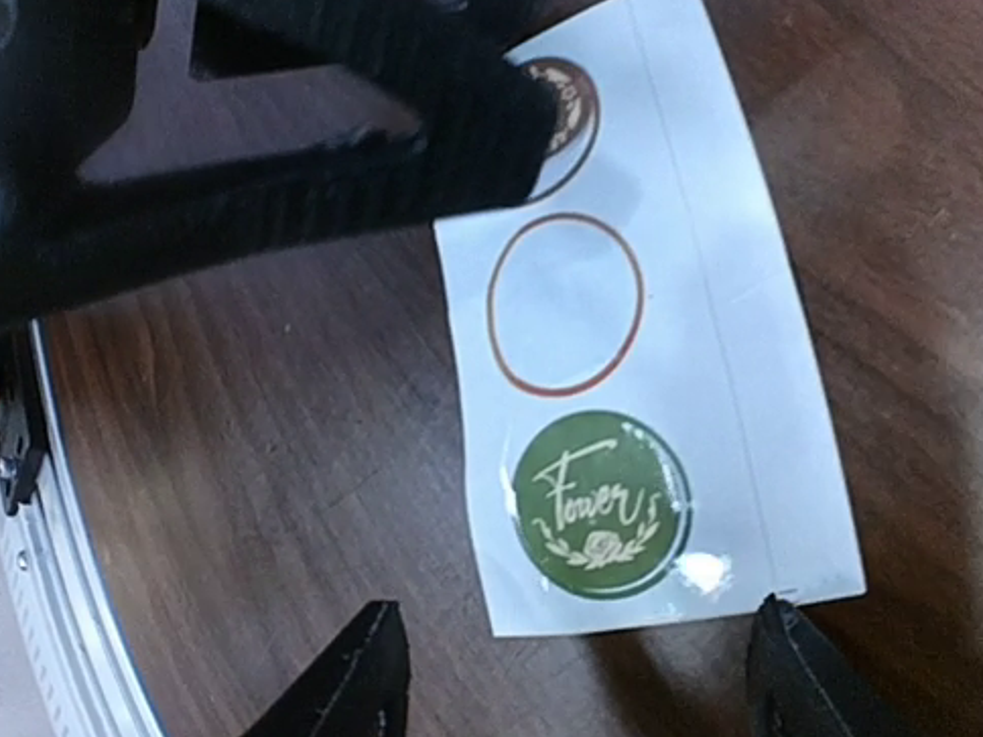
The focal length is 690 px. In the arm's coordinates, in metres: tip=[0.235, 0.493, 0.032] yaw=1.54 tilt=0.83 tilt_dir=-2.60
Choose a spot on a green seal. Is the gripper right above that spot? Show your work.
Green seal: at (604, 500)
Where the gripper would land: (629, 618)
Gap right in the picture ≈ -0.004 m
Gap up in the picture ≈ 0.021 m
Picture right, in the arm's axes = (cos(yaw), sin(yaw)) = (cos(1.54), sin(1.54)) = (0.031, 1.000)
Picture up, in the arm's axes = (-sin(yaw), cos(yaw)) = (-1.000, 0.031)
Move = gap right × picture right + gap up × picture up = -0.004 × (0.031, 1.000) + 0.021 × (-1.000, 0.031) = (-0.021, -0.003) m
New position = tip + move = (0.235, 0.493) + (-0.021, -0.003) = (0.214, 0.490) m
Distance to move = √((-0.021)² + (-0.003)²) = 0.021 m
Lined up (within 0.02 m)? 0.021 ≥ 0.02, so no
